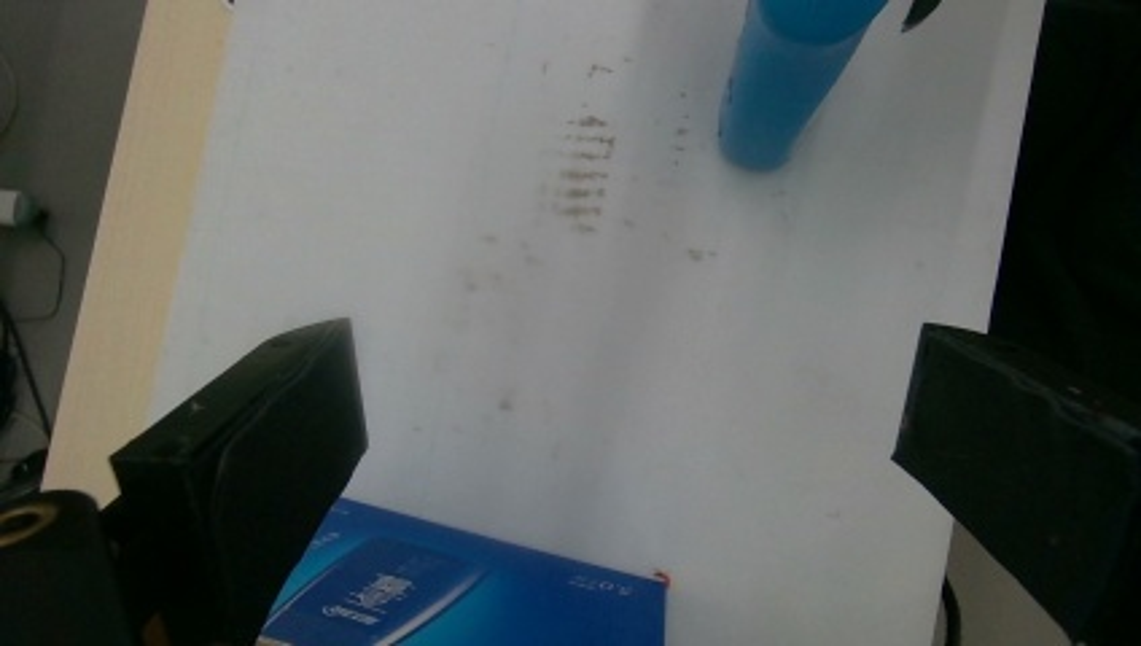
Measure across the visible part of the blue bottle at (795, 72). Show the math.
True size ≈ 4.3 cm
Opposite edges: (741, 38), (827, 93)
Apparent size = sqrt((827 - 741)^2 + (93 - 38)^2) = 102 px
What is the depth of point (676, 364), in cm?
33.8
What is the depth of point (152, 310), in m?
0.410
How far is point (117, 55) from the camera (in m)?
1.235
